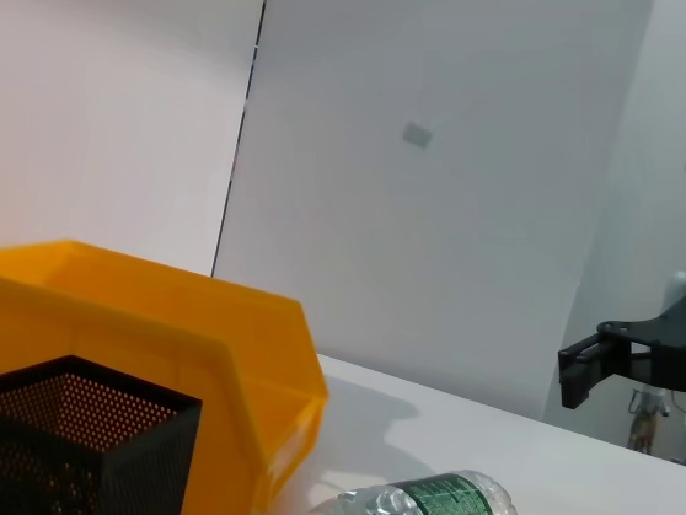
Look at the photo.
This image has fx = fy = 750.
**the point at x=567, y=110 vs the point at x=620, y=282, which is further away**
point at x=620, y=282

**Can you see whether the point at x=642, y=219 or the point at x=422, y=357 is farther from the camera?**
point at x=642, y=219

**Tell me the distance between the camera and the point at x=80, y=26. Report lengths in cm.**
56

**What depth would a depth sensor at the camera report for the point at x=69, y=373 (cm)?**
34

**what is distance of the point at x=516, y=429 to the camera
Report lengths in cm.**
74

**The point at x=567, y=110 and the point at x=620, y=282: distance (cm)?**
182

